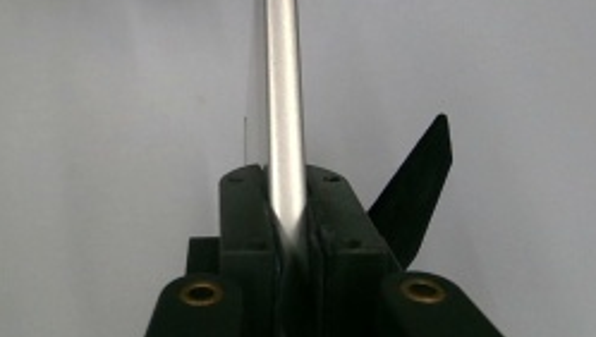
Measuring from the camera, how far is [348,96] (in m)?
0.33

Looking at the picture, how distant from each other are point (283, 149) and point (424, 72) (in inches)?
10.41

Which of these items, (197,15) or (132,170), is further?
(197,15)

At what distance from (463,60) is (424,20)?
36 millimetres

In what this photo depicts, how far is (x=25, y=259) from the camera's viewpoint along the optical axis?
279 millimetres

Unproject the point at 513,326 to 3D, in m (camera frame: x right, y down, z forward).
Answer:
(0.115, 0.086, 0.296)

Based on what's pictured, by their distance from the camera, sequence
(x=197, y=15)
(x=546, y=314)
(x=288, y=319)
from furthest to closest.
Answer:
1. (x=197, y=15)
2. (x=546, y=314)
3. (x=288, y=319)

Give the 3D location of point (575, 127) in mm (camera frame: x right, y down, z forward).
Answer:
(166, -25, 336)

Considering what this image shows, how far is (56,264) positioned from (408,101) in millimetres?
230

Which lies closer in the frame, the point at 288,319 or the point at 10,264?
the point at 288,319

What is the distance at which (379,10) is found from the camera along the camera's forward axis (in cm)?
34.9

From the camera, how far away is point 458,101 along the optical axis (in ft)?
1.10

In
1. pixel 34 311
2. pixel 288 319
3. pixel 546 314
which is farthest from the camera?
pixel 546 314

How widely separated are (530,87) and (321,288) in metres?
0.30

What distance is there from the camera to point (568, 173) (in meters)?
0.33

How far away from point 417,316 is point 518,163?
0.926ft

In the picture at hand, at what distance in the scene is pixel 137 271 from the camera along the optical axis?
0.28 meters

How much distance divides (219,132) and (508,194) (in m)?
0.17

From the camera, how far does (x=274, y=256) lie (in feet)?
0.26

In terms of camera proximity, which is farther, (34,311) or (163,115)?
(163,115)

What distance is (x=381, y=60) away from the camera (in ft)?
1.11

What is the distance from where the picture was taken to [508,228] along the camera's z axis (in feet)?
1.02

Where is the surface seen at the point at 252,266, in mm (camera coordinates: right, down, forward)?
(-7, 15, 77)
